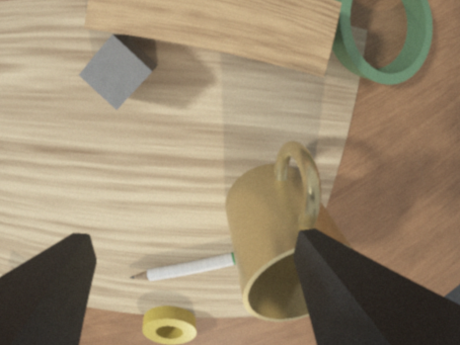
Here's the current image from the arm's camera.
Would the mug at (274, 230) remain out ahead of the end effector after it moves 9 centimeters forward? no
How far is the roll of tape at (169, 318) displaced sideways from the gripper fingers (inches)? Best guess: 1.1 inches to the left.
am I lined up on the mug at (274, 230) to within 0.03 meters no
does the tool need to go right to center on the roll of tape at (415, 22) yes
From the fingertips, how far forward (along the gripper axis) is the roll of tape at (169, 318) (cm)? 11.9 centimeters in the pointing direction.
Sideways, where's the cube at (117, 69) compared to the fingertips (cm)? Should be 4.4 centimeters to the left.
